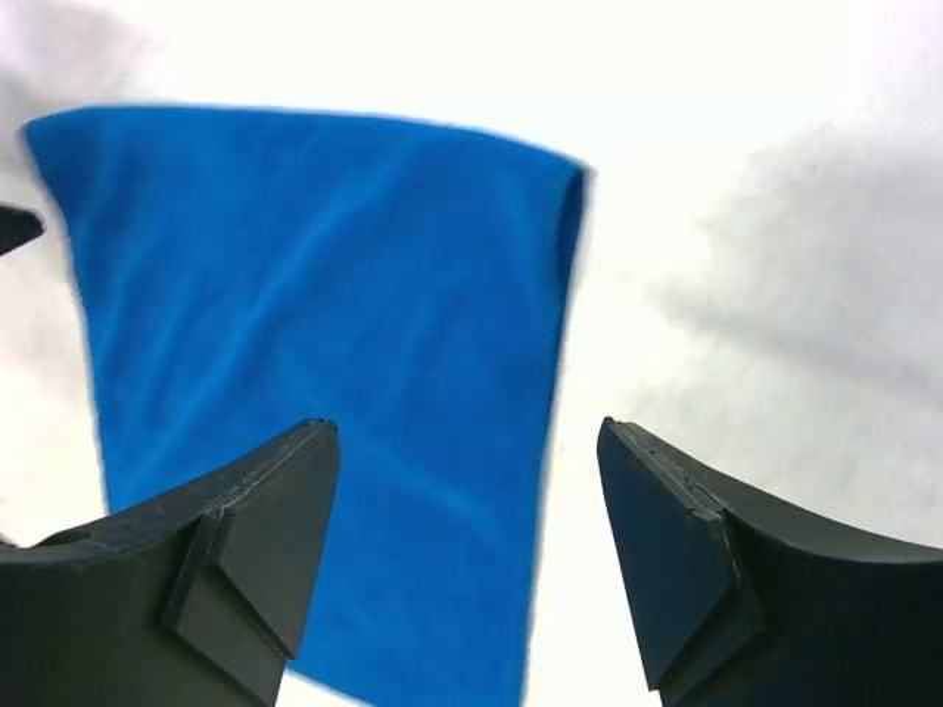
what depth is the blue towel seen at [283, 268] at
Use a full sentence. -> The range from the camera to the blue towel seen at [283, 268] is 11.1 inches.
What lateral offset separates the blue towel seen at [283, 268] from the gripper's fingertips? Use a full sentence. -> The lateral shift required before the jaws line up with the blue towel seen at [283, 268] is 3.4 inches left.
